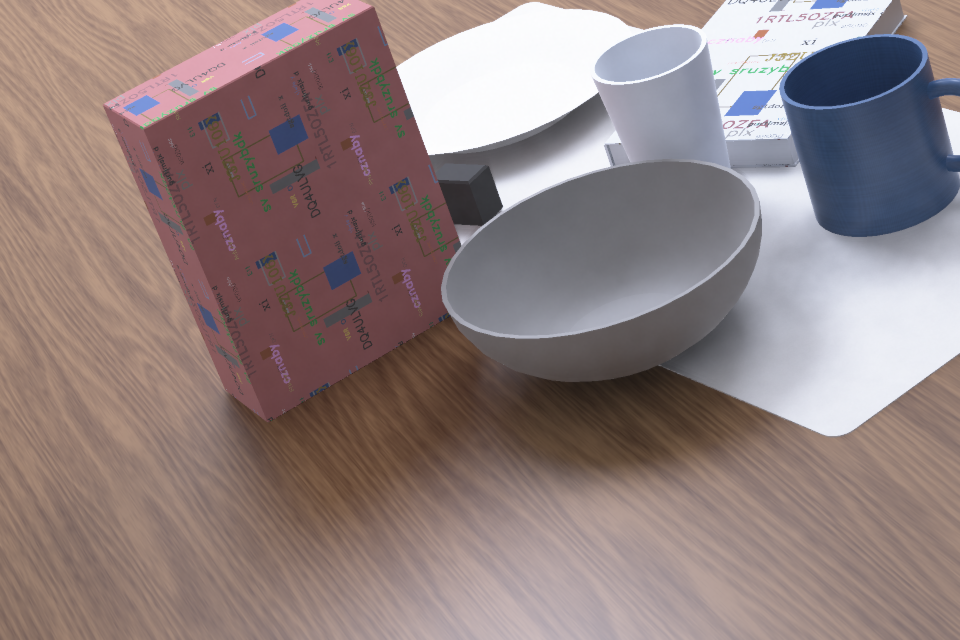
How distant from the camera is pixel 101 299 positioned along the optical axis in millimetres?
1777

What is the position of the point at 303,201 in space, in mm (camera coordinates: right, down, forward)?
(-103, -69, 1525)

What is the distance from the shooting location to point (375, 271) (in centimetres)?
156.4

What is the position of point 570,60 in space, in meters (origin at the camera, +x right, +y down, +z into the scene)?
(0.064, -0.185, 1.854)

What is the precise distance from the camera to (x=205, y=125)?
4.855ft

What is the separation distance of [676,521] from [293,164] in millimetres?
336

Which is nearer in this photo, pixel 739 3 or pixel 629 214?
pixel 629 214

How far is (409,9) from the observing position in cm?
205.1

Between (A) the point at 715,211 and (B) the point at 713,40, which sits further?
(B) the point at 713,40

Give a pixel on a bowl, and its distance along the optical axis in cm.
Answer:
(607, 269), 156.0 cm

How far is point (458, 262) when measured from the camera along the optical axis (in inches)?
60.02

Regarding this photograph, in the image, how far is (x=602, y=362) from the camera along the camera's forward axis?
4.658 ft

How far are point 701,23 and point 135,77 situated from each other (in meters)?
0.51

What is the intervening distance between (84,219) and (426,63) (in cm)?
27.4

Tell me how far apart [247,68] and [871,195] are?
367 millimetres

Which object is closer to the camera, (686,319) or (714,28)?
(686,319)

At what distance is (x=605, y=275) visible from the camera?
1.56 m

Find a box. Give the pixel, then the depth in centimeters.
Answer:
[292,200], 152.2 centimeters

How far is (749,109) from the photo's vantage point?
166.4 centimetres
